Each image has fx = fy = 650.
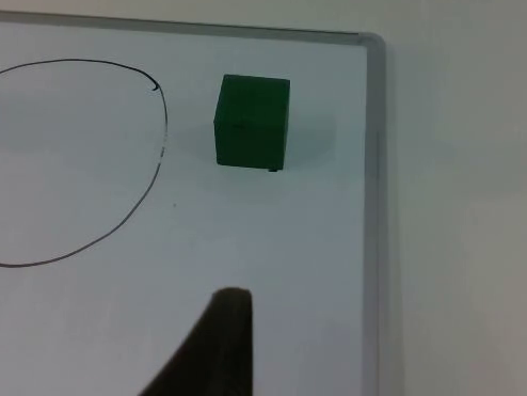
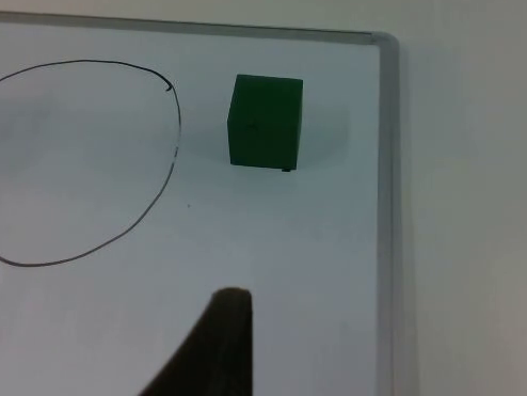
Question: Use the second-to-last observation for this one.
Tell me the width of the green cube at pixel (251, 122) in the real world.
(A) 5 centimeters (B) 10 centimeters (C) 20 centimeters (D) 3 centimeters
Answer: A

